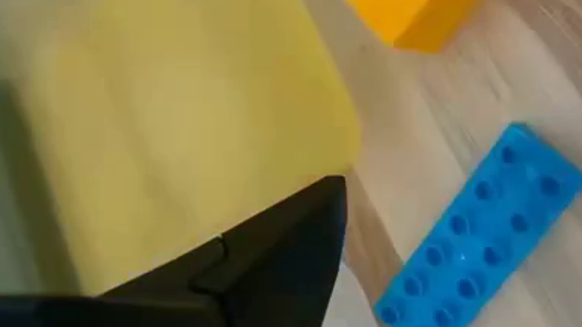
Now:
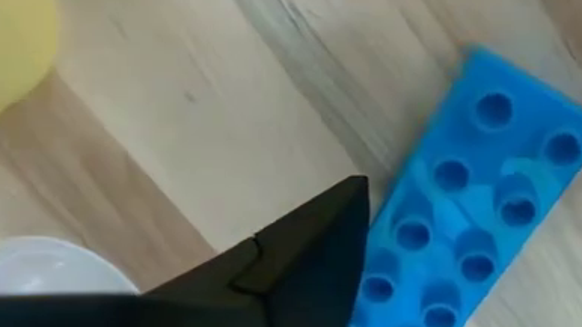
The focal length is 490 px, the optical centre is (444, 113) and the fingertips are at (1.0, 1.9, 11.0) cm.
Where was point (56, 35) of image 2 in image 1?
[357, 145]
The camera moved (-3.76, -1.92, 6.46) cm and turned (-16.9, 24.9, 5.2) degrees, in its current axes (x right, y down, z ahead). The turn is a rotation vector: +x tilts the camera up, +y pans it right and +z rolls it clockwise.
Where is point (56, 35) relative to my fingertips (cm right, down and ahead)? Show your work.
Same point in image 1: (357, 145)
Lens distortion: small, but the shift is too small to rely on once the turn is undone
Depth by eye ≈ 10.1 cm
Right of the camera = (x - centre x) × depth / focal length = (56 - 444) × 10.1 / 490 = -8.0 cm
Down from the camera = (y - centre y) × depth / focal length = (35 - 113) × 10.1 / 490 = -1.6 cm
Offset = (right, down, depth) - fingertips = (-8.0, -1.6, 10.1) - (1.0, 1.9, 11.0) = (-9.0, -3.5, -0.9) cm
Would closing now pinch that exact spot? no
